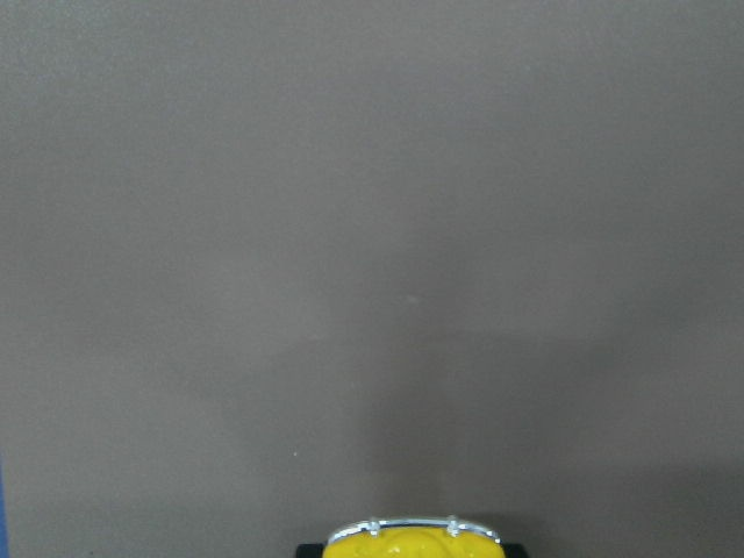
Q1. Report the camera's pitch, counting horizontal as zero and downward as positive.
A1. 84 degrees

